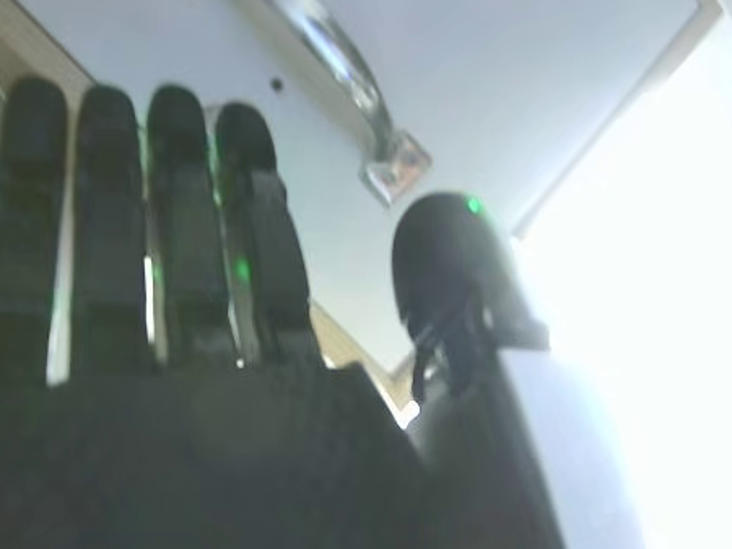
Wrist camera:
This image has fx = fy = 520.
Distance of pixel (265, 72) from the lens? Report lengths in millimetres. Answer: 217 millimetres
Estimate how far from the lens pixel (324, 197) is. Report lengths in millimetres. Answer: 225 millimetres
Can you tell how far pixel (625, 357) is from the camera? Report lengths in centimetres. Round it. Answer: 50 centimetres
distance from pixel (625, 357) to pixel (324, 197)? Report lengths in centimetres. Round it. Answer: 39 centimetres
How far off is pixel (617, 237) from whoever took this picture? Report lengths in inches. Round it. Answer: 19 inches
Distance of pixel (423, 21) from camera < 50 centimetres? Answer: Yes
